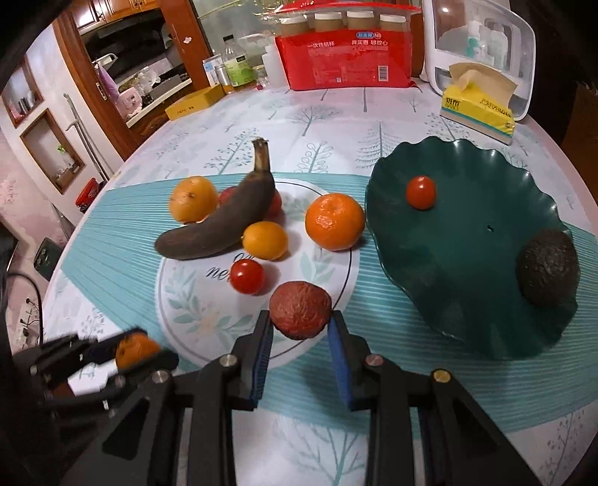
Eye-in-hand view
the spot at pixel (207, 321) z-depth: 17.1 cm
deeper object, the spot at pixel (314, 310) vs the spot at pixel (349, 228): the spot at pixel (349, 228)
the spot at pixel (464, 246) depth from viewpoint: 15.3 cm
